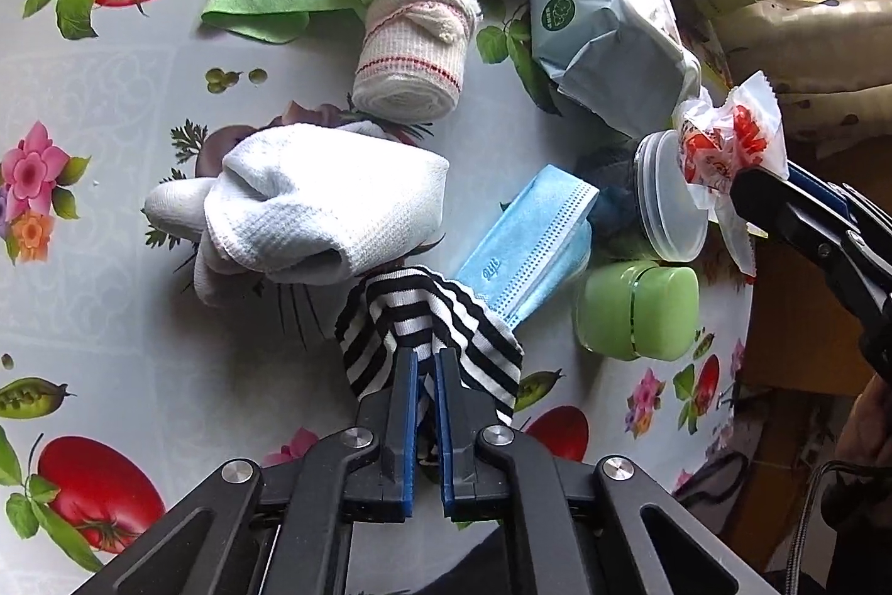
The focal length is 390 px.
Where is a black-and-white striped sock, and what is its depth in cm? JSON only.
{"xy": [424, 324], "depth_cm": 12.3}
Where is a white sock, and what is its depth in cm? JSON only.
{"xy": [324, 211], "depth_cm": 9.3}
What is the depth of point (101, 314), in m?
0.110
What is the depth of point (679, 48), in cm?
16.6
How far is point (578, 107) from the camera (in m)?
0.214
